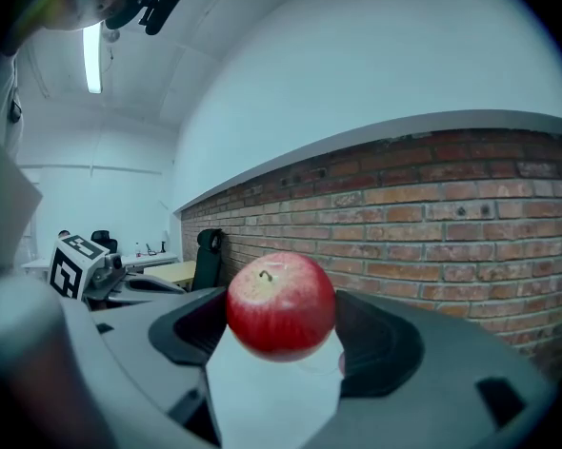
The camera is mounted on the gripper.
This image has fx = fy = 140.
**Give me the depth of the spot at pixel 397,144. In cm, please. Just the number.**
33.9

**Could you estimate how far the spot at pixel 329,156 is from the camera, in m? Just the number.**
0.501

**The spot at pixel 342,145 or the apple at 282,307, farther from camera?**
spot at pixel 342,145

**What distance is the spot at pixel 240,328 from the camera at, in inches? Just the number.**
2.7

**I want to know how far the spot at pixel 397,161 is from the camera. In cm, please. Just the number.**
34.7

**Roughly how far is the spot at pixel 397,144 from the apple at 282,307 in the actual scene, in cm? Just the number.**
54.3

